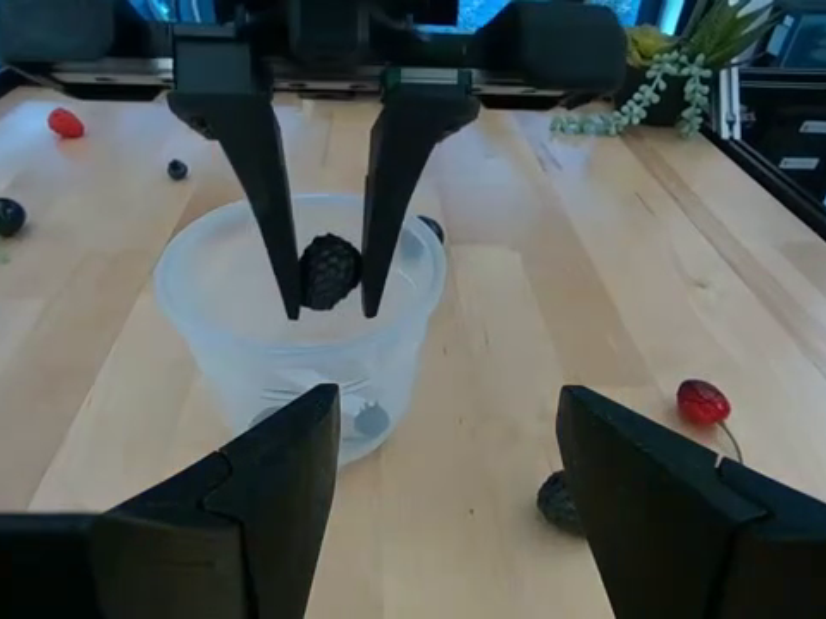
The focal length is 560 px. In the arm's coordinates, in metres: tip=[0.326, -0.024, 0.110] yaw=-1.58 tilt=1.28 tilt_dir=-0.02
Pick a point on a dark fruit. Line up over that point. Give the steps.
Dark fruit: pixel (331, 265)
Going straight down, the gripper lands: below the image
Offset right in the image ~ -0.034 m
Offset up in the image ~ 0.084 m
Image right, in the arm's axes = (cos(yaw), sin(yaw)) = (cos(-1.58), sin(-1.58)) = (-0.009, -1.000)
Image up, in the arm's axes = (-sin(yaw), cos(yaw)) = (1.000, -0.009)
Move = offset right * image right + offset up * image up = -0.034 * (-0.009, -1.000) + 0.084 * (1.000, -0.009) = (0.084, 0.033) m
Goal = tip + move = (0.326, -0.024) + (0.084, 0.033) = (0.410, 0.009) m
Length of the move = sqrt(0.084**2 + 0.033**2) = 0.090 m
Lined up to begin with (within 0.02 m)? 0.090 >= 0.02, so no
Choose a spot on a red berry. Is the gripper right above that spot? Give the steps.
Red berry: pixel (701, 401)
Going straight down, the gripper lands: below the image
Offset right in the image ~ 0.133 m
Offset up in the image ~ 0.107 m
Image right, in the arm's axes = (cos(yaw), sin(yaw)) = (cos(-1.58), sin(-1.58)) = (-0.009, -1.000)
Image up, in the arm's axes = (-sin(yaw), cos(yaw)) = (1.000, -0.009)
Move = offset right * image right + offset up * image up = 0.133 * (-0.009, -1.000) + 0.107 * (1.000, -0.009) = (0.106, -0.134) m
Goal = tip + move = (0.326, -0.024) + (0.106, -0.134) = (0.432, -0.158) m
Length of the move = sqrt(0.106**2 + (-0.134)**2) = 0.171 m
Lined up (within 0.02 m)? 0.171 >= 0.02, so no
